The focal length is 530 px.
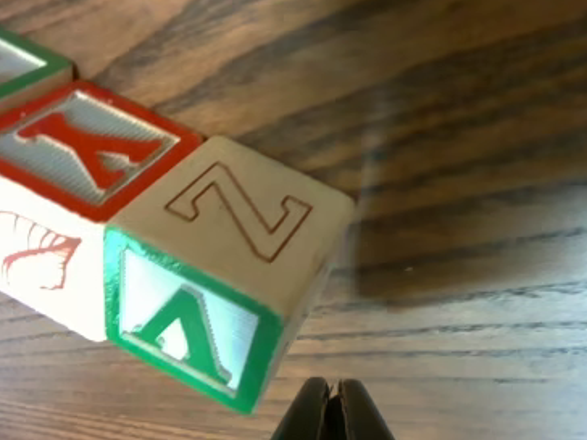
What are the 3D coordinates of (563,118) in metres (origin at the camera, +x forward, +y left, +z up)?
(0.071, -0.038, 0.014)

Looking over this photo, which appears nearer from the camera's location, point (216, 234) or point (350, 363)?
point (216, 234)

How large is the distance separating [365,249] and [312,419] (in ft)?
0.115

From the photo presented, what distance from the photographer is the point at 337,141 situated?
89 mm

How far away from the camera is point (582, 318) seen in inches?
3.44

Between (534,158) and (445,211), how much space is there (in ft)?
0.057

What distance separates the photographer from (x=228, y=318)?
0.076 metres

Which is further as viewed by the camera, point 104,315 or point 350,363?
point 350,363

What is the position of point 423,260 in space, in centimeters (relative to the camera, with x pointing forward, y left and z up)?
(9.5, -2.4, -0.7)

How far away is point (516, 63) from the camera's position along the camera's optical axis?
0.229 feet

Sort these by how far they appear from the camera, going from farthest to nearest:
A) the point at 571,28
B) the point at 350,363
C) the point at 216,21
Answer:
the point at 350,363, the point at 216,21, the point at 571,28

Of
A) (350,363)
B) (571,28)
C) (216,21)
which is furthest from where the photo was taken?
(350,363)

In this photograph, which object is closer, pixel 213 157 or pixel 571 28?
pixel 571 28

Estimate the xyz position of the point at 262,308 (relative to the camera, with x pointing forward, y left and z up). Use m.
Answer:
(0.073, 0.004, -0.012)

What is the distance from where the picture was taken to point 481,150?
0.079m

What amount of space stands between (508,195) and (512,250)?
0.011m

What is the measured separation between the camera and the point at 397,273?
99 mm

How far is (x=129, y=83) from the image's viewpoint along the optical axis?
101mm

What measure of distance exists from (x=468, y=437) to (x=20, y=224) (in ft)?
0.332

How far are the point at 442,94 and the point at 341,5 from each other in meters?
0.020

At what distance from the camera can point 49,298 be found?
0.308 feet

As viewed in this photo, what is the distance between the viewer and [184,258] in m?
0.076
